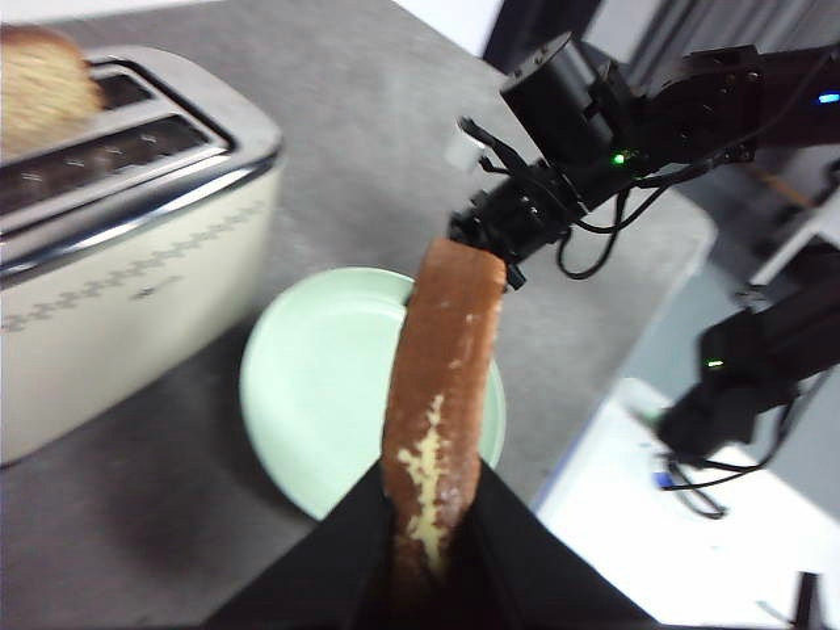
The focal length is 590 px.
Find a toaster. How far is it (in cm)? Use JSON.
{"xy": [118, 261], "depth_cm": 32.6}
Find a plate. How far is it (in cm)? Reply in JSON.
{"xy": [315, 393], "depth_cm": 46.8}
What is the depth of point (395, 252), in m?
0.66
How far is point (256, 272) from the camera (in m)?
0.47
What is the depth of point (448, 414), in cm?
8.3
